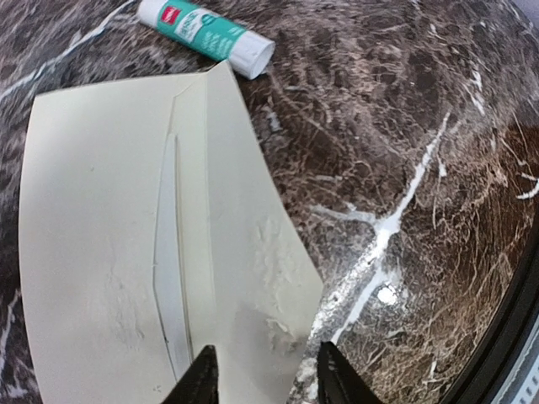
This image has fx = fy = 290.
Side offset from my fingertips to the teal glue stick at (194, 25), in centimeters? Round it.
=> Looks like 4 cm to the left.
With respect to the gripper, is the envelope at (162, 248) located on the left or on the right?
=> It's left for the envelope at (162, 248).
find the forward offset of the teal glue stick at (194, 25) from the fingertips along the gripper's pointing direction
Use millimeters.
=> Something like 93 mm.
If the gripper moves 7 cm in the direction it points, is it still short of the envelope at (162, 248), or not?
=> No.
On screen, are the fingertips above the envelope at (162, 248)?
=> No.
